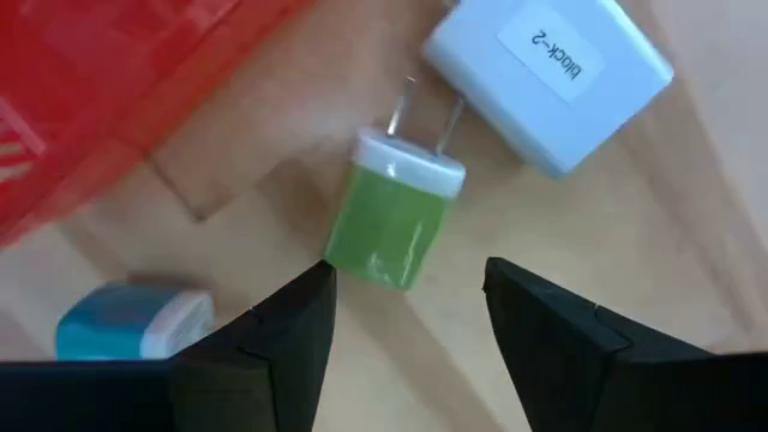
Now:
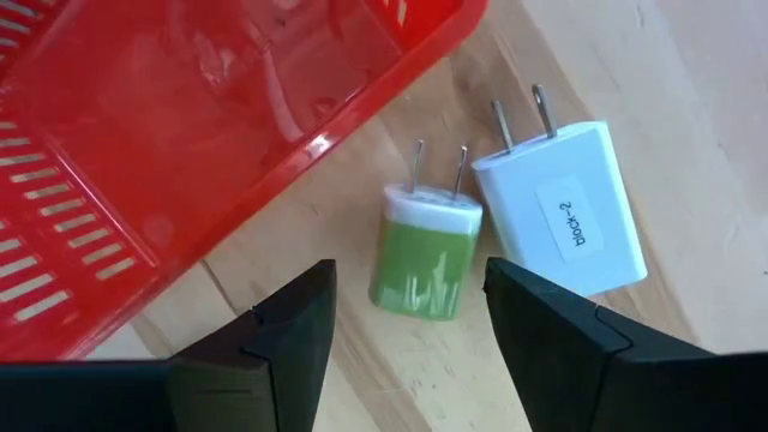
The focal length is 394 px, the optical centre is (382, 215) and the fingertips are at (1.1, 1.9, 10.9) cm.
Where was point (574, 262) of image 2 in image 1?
[574, 100]
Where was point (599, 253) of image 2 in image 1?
[605, 80]
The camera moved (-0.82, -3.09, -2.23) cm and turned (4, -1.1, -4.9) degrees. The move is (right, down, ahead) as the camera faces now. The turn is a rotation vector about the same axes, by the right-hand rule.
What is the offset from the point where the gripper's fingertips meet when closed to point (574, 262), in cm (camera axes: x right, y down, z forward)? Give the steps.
Match in image 1: (574, 100)
Lens distortion: small
Without the rotation = (574, 100) rotated by (-4, 1.1, 4.9) degrees = (588, 145)
Parallax in y = 145 - 262 = -117 px
Pixels from centre = 145 - 215 = -70 px
Depth = (focal length × move down - pixels from centre × move ahead) / parallax = (394 × (-3.09) - (-70) × (-2.23)) / (-117) = (-1217.46 - 156.1) / (-117) = -1373.56 / (-117) = 11.7 cm
Right of the camera = (x - centre x) × depth / focal length = (574 - 382) × 11.7 / 394 = 5.7 cm
Down from the camera = (y - centre y) × depth / focal length = (262 - 215) × 11.7 / 394 = 1.4 cm
Offset = (right, down, depth) - fingertips = (5.7, 1.4, 11.7) - (1.1, 1.9, 10.9) = (4.6, -0.5, 0.8) cm
Between the fingers? maybe
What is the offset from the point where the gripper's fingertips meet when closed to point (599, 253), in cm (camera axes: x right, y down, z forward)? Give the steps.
Match in image 1: (605, 80)
Lens distortion: small
Without the rotation = (605, 80) rotated by (-4, 1.1, 4.9) degrees = (620, 128)
Parallax in y = 128 - 253 = -125 px
Pixels from centre = 128 - 215 = -87 px
Depth = (focal length × move down - pixels from centre × move ahead) / parallax = (394 × (-3.09) - (-87) × (-2.23)) / (-125) = (-1217.46 - 194.01) / (-125) = -1411.47 / (-125) = 11.3 cm
Right of the camera = (x - centre x) × depth / focal length = (599 - 382) × 11.3 / 394 = 6.2 cm
Down from the camera = (y - centre y) × depth / focal length = (253 - 215) × 11.3 / 394 = 1.1 cm
Offset = (right, down, depth) - fingertips = (6.2, 1.1, 11.3) - (1.1, 1.9, 10.9) = (5.1, -0.8, 0.4) cm
Between the fingers? no
